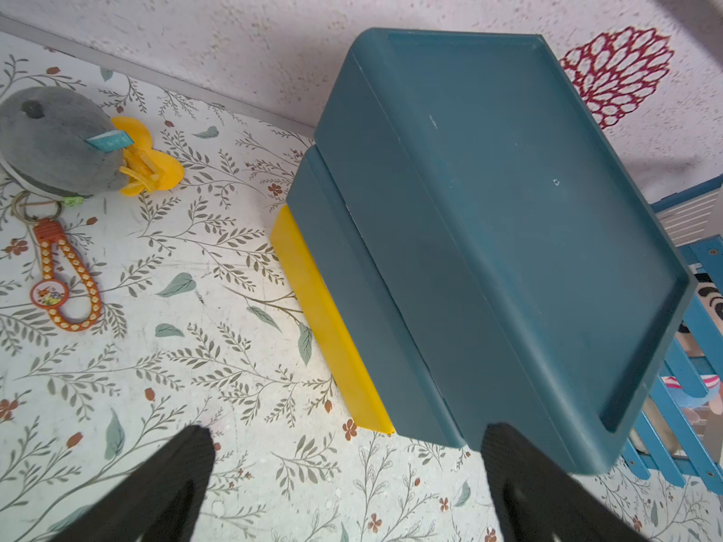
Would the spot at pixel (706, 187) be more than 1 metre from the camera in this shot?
nope
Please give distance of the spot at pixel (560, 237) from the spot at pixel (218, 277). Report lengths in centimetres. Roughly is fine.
28 centimetres
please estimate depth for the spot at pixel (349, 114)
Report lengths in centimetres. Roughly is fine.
18 centimetres
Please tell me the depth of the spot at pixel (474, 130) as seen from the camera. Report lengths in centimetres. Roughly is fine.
17 centimetres
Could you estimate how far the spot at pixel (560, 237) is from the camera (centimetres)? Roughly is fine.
18 centimetres
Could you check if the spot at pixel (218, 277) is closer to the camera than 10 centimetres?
nope
